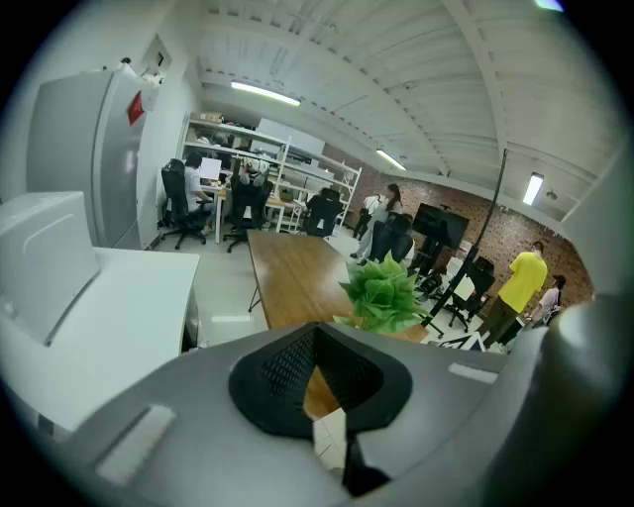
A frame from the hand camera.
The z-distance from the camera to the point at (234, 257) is 1.79 m.
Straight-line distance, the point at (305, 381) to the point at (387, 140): 4.45 m.
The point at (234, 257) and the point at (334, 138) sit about 3.80 m from each other.
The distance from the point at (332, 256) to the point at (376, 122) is 3.36 m.
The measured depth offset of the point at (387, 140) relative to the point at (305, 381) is 2.91 m.
